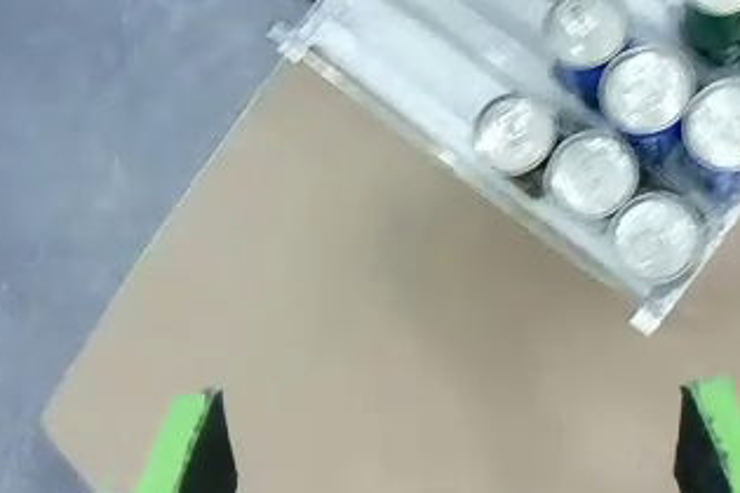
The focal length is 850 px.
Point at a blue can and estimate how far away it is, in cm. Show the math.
Pixel: (649, 83)
Opposite edges: (631, 141), (660, 44)
Size in pixels = sqrt((660 - 631)^2 + (141 - 44)^2) = 101 px
Physical size: about 5.8 cm
Depth = focal length * physical size / size in pixels = 850 * 5.8 / 101 = 48.8 cm
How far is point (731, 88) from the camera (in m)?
0.458
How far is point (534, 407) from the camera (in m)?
0.590
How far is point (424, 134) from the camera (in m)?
0.653
